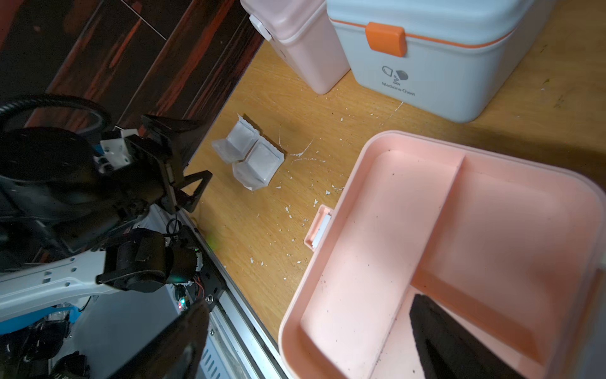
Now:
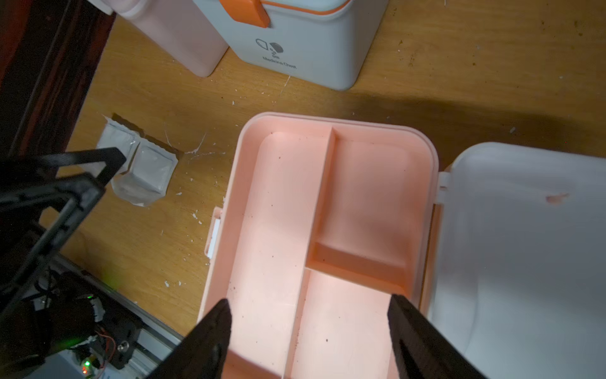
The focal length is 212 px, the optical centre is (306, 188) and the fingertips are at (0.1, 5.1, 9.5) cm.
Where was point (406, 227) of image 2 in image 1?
[541, 285]
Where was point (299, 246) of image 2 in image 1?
[402, 265]
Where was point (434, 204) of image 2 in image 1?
[598, 269]
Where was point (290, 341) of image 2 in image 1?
[374, 355]
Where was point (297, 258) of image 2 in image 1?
[397, 275]
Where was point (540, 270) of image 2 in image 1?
out of view
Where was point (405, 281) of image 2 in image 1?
[534, 349]
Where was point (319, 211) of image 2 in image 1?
[433, 236]
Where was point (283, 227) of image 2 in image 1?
[387, 241]
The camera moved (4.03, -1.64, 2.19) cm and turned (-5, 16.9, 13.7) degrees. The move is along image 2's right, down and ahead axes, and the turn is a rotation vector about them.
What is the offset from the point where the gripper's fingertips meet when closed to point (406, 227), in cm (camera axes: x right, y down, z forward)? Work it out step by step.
In image 1: (541, 285)
Lens distortion: small
Corrected for the turn = (541, 285) rotated by (5, -16.9, -13.7) degrees = (440, 207)
Disparity in x = 440 - 406 = 34 px
Pixels from centre = 440 - 306 = 134 px
Depth = (focal length · move right - pixels from centre · move ahead) / disparity = (212 · 4.03 - 134 · 2.19) / 34 = (854.36 - 293.46) / 34 = 560.9 / 34 = 16.5 cm
Right of the camera ≈ 7.7 cm
Down from the camera ≈ 2.9 cm
From the fingertips = (right, down, depth) - fingertips = (7.7, 2.9, 16.5) - (0.1, 5.1, 9.5) = (7.6, -2.2, 7.0) cm
Would closing now pinch that exact spot? no
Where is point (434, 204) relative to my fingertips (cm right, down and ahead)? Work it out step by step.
In image 1: (598, 269)
Lens distortion: small
Corrected for the turn = (598, 269) rotated by (5, -16.9, -13.7) degrees = (470, 185)
Disparity in x = 470 - 434 = 36 px
Pixels from centre = 470 - 306 = 164 px
Depth = (focal length · move right - pixels from centre · move ahead) / disparity = (212 · 4.03 - 164 · 2.19) / 36 = (854.36 - 359.16) / 36 = 495.2 / 36 = 13.8 cm
Right of the camera = (x - centre x) · depth / focal length = (434 - 306) · 13.8 / 212 = 8.3 cm
Down from the camera = (y - centre y) · depth / focal length = (204 - 188) · 13.8 / 212 = 1.0 cm
From the fingertips = (right, down, depth) - fingertips = (8.3, 1.0, 13.8) - (0.1, 5.1, 9.5) = (8.2, -4.1, 4.3) cm
Would closing now pinch that exact spot? no
